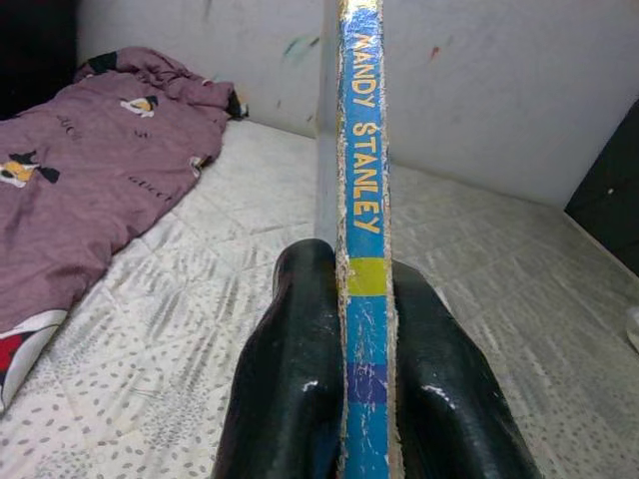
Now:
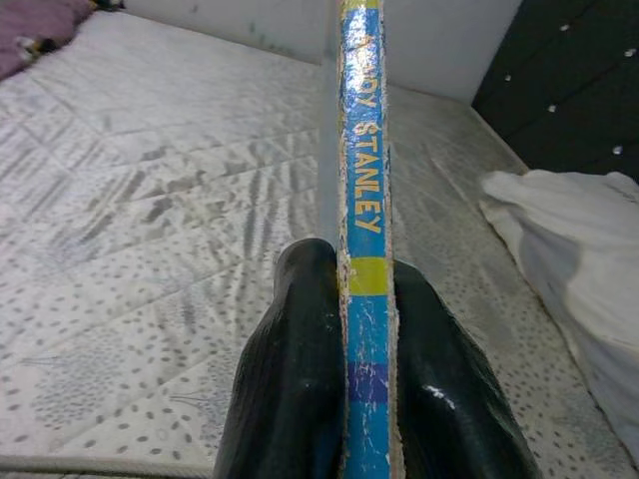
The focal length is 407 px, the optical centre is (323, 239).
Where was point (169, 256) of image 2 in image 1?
hidden
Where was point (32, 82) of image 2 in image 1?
[205, 200]
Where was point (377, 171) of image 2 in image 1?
moved
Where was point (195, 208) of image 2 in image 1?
hidden
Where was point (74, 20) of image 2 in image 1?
[220, 134]
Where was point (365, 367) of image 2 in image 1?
moved
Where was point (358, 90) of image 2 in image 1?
moved
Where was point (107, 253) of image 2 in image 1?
hidden
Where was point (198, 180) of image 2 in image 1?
hidden
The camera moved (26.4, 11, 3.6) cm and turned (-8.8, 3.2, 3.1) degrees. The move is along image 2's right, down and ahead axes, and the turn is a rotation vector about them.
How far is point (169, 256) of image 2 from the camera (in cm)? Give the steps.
Match in image 1: hidden, so can't triangulate
Depth ~ 53.2 cm
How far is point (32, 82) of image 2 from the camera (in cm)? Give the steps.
Match in image 1: (205, 200)
Lens distortion: small
Without the rotation = (205, 200) rotated by (8.8, -3.2, -3.1) degrees = (173, 142)
Shift in x = 173 - 32 = 141 px
Pixels from centre = 173 - 323 = -150 px
Depth = (focal length * move right - pixels from centre * move ahead) / shift = (407 * 26.4 - (-150) * 3.6) / 141 = (10744.8 - (-540)) / 141 = 11284.8 / 141 = 80.0 cm
